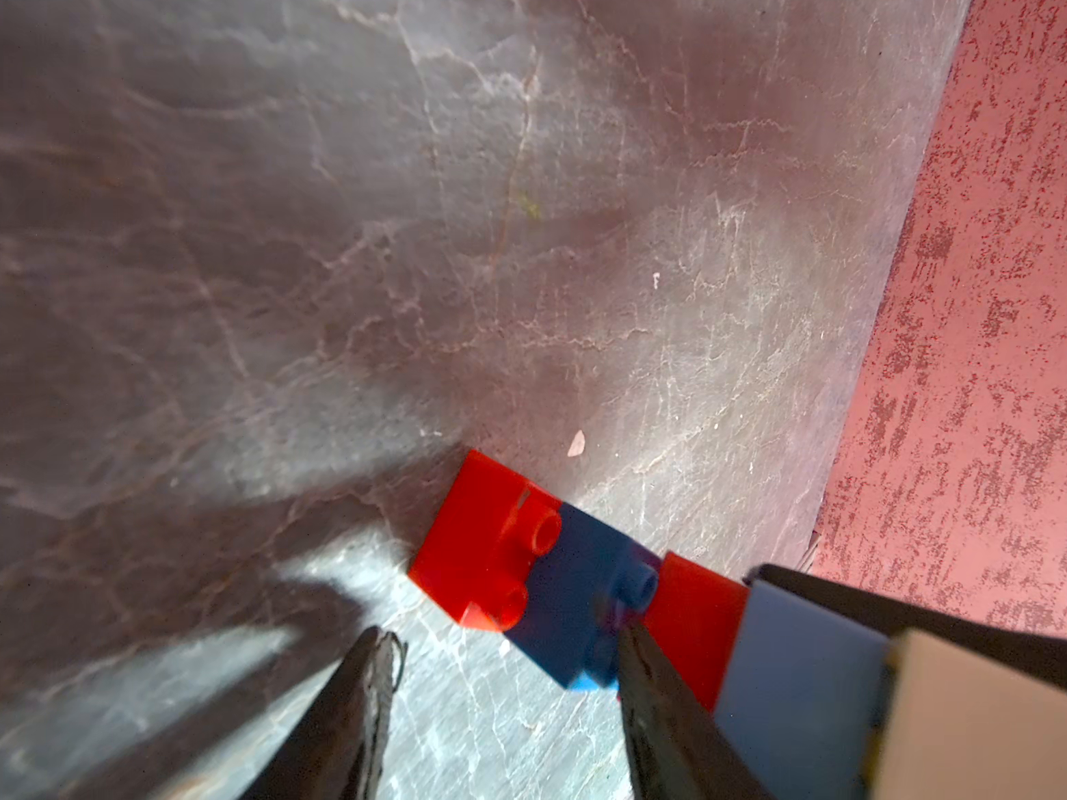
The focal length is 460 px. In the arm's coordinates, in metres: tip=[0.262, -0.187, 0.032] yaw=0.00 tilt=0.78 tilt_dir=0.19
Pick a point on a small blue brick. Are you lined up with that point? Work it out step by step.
Small blue brick: pixel (591, 584)
Going straight down, the gripper lands at: (487, 636)
Error right in the picture ≈ 0.019 m
Error up in the picture ≈ 0.009 m
Picture right, in the arm's axes = (cos(yaw), sin(yaw)) = (cos(0.00), sin(0.00)) = (1.000, 0.000)
Picture up, in the arm's axes = (-sin(yaw), cos(yaw)) = (0.000, 1.000)
Move = error right × picture right + error up × picture up = 0.019 × (1.000, 0.000) + 0.009 × (0.000, 1.000) = (0.019, 0.009) m
Goal = tip + move = (0.262, -0.187) + (0.019, 0.009) = (0.281, -0.178) m
Length of the move = √(0.019² + 0.009²) = 0.021 m
Lined up (within 0.02 m)? 0.021 ≥ 0.02, so no
